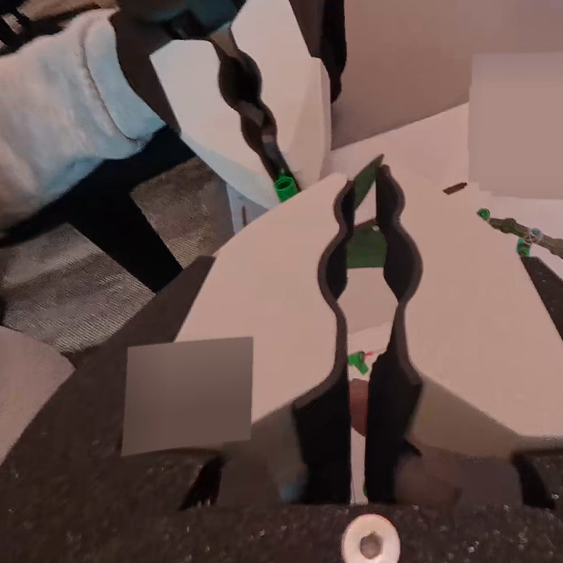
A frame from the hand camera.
Question: Is the spot at pixel (59, 244) more in the foreground than the spot at pixel (2, 347)?
[1] No
[2] Yes
Answer: 1

Question: Which of the spot at pixel (165, 280) and the spot at pixel (9, 400) is at the greater distance from the camera?
[1] the spot at pixel (165, 280)
[2] the spot at pixel (9, 400)
Answer: 1

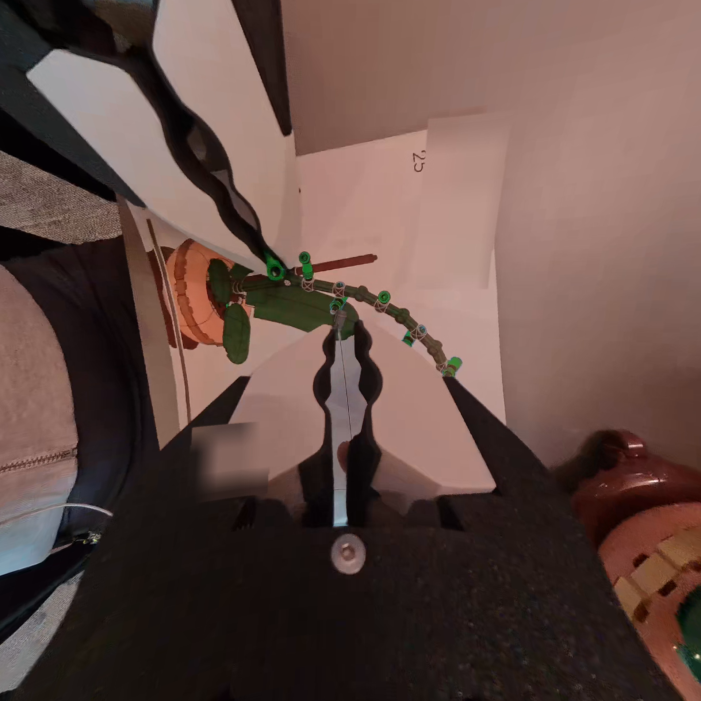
Question: Is the spot at pixel (169, 455) more in the foreground than the spot at pixel (172, 329)?
[1] Yes
[2] No
Answer: 1

Question: Which of the spot at pixel (269, 652) and the spot at pixel (309, 267) is at the greater distance from the camera?
[1] the spot at pixel (309, 267)
[2] the spot at pixel (269, 652)
Answer: 1

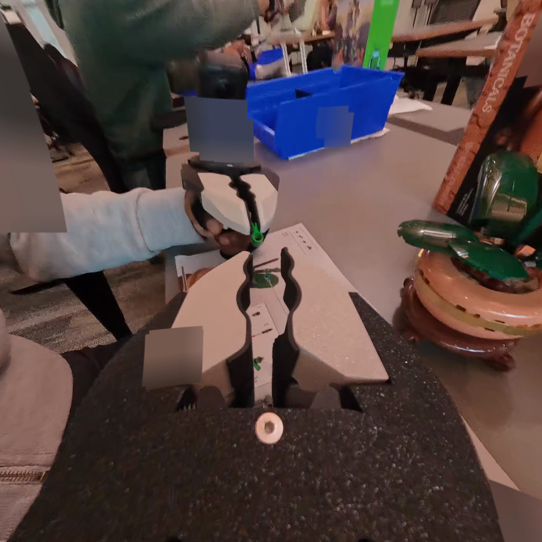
Question: Is the spot at pixel (367, 157) more in the foreground than the spot at pixel (431, 30)?
[1] Yes
[2] No
Answer: 1

Question: Which of the spot at pixel (5, 312) and the spot at pixel (72, 360) is at the greater distance from the camera?
[1] the spot at pixel (5, 312)
[2] the spot at pixel (72, 360)
Answer: 1

